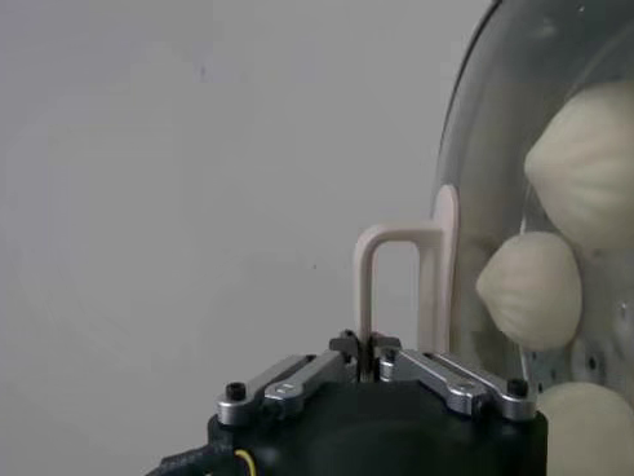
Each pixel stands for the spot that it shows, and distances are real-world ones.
Question: What distance separates point <444, 58> from point <604, 441>?
Answer: approximately 0.429 m

Question: What's the range from the camera to point <129, 269>?
Answer: approximately 0.544 m

Question: delta depth point <163, 421> vs point <590, 454>?
Answer: approximately 0.379 m

Question: Please compare point <444, 58> and point <632, 206> and say which is nearer to the camera.
Answer: point <632, 206>

Question: how far point <590, 454> from point <163, 421>
Answer: approximately 0.520 m

